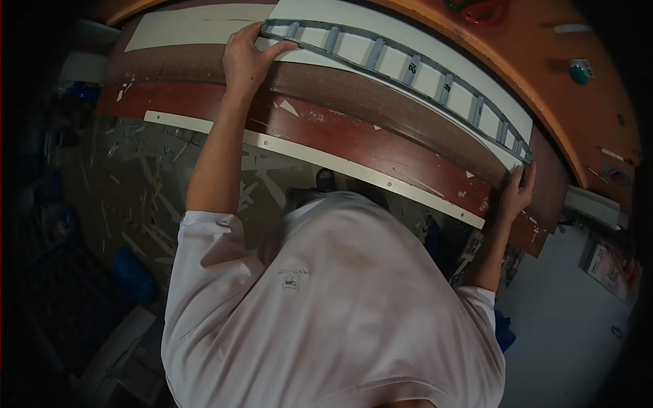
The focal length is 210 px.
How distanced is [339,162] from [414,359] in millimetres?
295

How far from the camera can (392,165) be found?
35.6 cm

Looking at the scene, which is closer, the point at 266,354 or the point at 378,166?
the point at 266,354

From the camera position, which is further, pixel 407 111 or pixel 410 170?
pixel 410 170

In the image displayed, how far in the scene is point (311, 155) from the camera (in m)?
0.331

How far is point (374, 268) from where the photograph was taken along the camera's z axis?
0.232m

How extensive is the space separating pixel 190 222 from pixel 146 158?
1.716 m

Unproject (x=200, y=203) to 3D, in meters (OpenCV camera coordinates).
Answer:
(-0.184, -0.014, 0.254)

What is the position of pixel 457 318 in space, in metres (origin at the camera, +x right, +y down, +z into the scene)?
(0.148, 0.123, 0.188)

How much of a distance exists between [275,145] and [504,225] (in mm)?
480

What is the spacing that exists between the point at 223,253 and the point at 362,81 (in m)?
0.324

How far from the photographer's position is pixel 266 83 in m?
0.304

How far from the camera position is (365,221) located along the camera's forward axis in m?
0.326

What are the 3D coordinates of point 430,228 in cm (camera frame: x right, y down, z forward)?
(71.7, 10.8, 138.2)

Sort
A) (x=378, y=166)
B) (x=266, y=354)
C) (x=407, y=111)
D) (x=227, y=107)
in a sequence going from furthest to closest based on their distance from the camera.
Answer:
(x=378, y=166) → (x=407, y=111) → (x=227, y=107) → (x=266, y=354)

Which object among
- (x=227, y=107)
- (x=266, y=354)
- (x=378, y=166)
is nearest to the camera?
(x=266, y=354)

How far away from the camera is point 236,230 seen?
28.4 cm

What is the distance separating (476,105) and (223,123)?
1.405 feet

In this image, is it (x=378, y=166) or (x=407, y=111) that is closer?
(x=407, y=111)

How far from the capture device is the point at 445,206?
0.357m

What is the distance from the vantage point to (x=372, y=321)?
16.6cm

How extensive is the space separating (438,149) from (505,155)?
0.180 m

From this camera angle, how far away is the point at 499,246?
332mm
